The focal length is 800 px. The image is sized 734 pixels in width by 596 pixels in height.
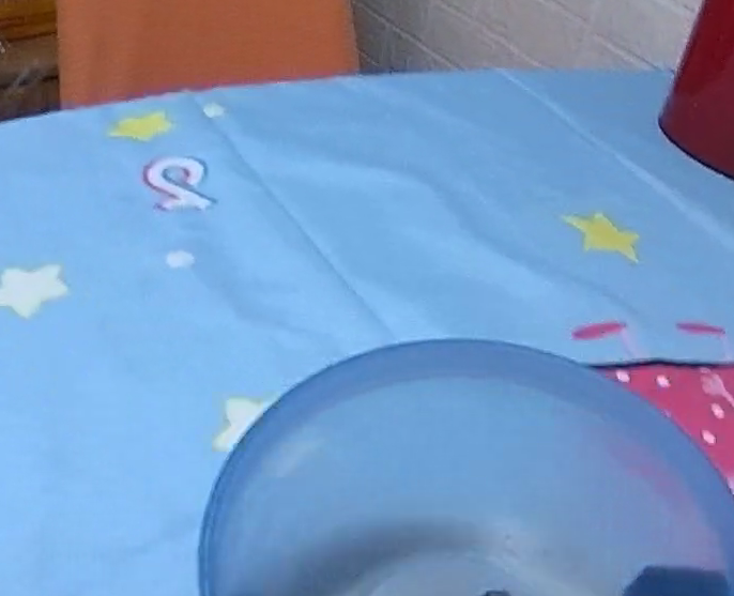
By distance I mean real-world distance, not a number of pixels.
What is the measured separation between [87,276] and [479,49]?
776mm

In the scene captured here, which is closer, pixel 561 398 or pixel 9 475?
pixel 561 398

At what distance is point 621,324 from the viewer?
38.9 centimetres

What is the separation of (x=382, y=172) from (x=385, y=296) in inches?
4.72

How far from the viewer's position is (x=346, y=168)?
46.8 centimetres

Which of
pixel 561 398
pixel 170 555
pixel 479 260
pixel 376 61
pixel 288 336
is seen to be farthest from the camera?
pixel 376 61

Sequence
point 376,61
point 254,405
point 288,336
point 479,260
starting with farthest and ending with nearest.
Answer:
point 376,61
point 479,260
point 288,336
point 254,405

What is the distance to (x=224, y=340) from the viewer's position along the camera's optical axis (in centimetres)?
33.5

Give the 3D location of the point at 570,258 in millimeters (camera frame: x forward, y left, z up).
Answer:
(431, -112, 23)

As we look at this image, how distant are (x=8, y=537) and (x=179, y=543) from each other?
60mm

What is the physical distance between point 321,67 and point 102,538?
0.853 m

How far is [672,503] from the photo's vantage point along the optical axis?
137 millimetres

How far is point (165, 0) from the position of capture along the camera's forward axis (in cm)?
88.6

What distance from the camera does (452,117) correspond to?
55.1 cm

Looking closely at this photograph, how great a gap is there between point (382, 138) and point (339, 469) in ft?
1.280

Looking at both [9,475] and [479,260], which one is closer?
[9,475]

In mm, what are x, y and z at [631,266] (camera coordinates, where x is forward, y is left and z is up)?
(436, -150, 20)

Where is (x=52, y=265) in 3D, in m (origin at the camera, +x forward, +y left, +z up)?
(0.359, 0.149, 0.019)

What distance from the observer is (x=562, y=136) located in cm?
56.2

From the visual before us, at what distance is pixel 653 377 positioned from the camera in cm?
36.0

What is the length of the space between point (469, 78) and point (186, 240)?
1.060 ft

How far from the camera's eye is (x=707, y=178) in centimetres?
56.2

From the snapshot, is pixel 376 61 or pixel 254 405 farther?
pixel 376 61
